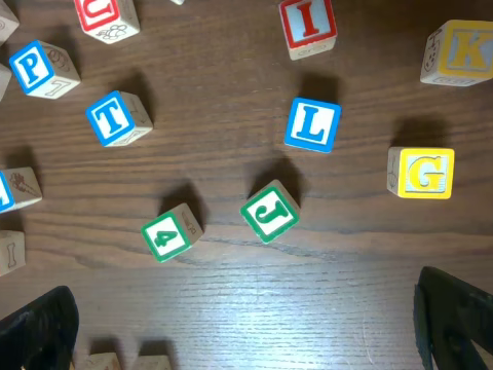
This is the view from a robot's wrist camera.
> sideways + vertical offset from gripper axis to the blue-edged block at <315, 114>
right: 4.9 centimeters and up: 2.4 centimeters
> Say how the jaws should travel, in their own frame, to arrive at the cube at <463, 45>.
right: 12.7 centimeters, up: 6.5 centimeters and forward: 13.0 centimeters
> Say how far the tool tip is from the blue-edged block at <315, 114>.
14.5 centimeters
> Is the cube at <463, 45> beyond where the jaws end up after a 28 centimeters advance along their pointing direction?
no
